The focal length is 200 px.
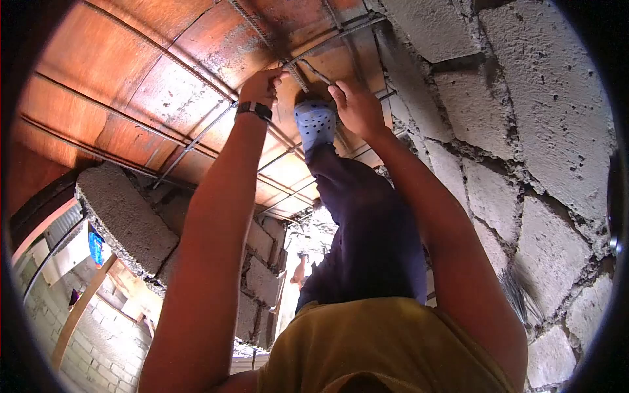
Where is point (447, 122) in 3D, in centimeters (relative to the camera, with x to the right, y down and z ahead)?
(31.7, -18.9, 38.4)

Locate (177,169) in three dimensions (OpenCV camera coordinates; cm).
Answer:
(-47.7, -10.9, 57.0)

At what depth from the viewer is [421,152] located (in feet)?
2.25

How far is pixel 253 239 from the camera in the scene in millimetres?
909

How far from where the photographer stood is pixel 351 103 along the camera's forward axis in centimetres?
35.2

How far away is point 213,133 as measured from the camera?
1.706 feet

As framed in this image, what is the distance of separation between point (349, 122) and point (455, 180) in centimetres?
39.8

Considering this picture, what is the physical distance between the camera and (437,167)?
1.989ft

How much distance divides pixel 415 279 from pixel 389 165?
0.682 feet

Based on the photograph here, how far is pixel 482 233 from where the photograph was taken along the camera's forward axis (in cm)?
46.0

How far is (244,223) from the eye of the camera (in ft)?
0.90

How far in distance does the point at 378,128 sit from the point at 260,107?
223 millimetres

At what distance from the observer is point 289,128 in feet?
2.09

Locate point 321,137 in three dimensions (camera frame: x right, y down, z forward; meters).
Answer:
(0.019, -0.198, 0.606)

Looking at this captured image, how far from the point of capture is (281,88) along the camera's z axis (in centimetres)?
48.8
